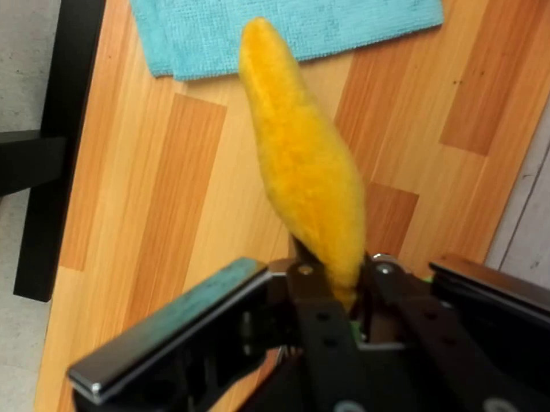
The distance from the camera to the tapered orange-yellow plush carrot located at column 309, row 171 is 14.2 cm.
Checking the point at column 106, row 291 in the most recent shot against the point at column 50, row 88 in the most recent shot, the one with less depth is the point at column 106, row 291 in the most recent shot.
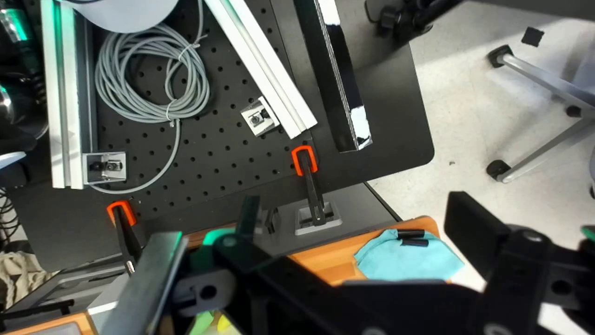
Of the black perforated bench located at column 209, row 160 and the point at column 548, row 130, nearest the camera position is the black perforated bench located at column 209, row 160.
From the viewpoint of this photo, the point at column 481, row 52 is 113.6 cm away.
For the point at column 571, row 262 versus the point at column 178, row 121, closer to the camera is the point at column 571, row 262.
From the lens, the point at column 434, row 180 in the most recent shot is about 120.2 cm away.
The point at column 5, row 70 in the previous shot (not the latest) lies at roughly 76.6 cm from the camera.
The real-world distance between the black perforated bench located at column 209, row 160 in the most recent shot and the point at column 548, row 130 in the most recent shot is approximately 120.2 cm.
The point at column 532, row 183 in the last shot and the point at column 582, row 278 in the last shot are 131.4 cm apart.
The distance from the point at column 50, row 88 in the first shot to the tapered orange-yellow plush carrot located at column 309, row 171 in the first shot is 75.9 cm.
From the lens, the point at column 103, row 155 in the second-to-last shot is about 23.9 cm away.
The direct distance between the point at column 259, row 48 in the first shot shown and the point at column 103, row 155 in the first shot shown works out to 13.1 cm.
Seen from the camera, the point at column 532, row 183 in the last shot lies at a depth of 119.3 cm.
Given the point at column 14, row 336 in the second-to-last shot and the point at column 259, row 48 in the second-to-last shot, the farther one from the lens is the point at column 14, row 336 in the second-to-last shot.
